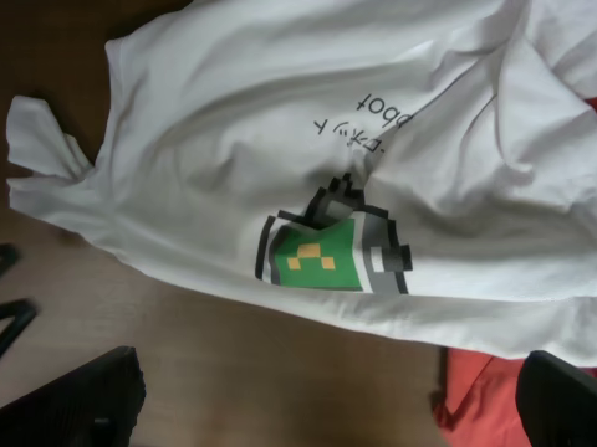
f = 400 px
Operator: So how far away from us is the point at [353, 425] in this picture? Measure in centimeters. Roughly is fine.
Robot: Approx. 38 cm
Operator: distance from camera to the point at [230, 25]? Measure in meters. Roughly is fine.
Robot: Approx. 0.30 m
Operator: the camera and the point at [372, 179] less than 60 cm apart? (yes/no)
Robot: Yes
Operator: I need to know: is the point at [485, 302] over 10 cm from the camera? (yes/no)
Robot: Yes
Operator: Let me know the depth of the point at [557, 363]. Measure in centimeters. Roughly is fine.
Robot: Approx. 8 cm
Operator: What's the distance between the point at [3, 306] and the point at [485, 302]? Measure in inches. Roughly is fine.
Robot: Approx. 14 in
